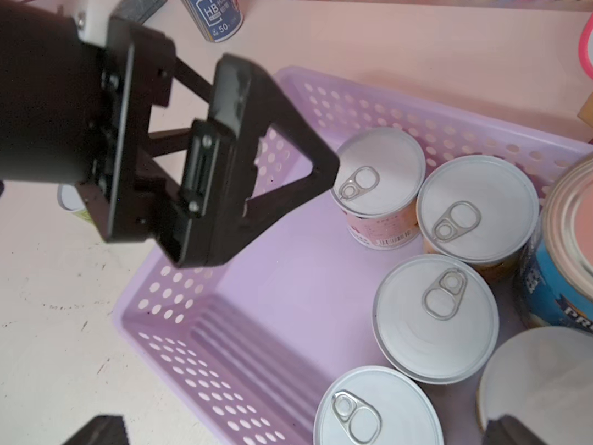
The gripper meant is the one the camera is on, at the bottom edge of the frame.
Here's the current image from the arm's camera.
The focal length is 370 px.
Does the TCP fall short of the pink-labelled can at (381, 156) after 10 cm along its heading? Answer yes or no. yes
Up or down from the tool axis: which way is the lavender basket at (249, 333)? down
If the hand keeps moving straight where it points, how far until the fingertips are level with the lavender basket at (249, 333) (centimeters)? 20.0 cm
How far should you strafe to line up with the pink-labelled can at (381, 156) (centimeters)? right by 5.4 cm
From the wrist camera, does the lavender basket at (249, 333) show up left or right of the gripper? left
